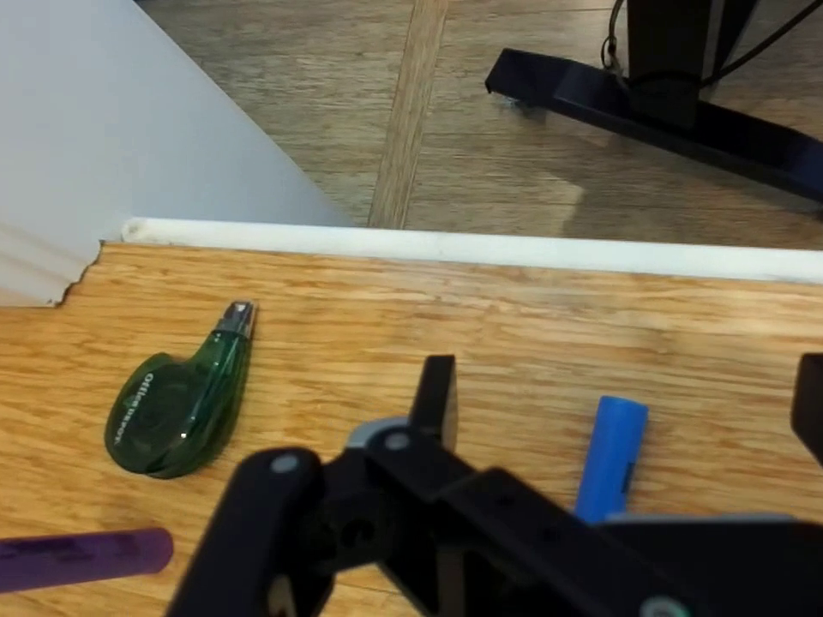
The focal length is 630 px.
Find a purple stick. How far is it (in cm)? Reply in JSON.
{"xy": [60, 562], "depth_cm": 21.6}
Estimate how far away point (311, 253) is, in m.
0.30
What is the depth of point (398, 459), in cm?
11.1
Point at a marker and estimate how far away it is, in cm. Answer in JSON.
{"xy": [611, 459], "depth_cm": 22.3}
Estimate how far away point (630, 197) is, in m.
1.07
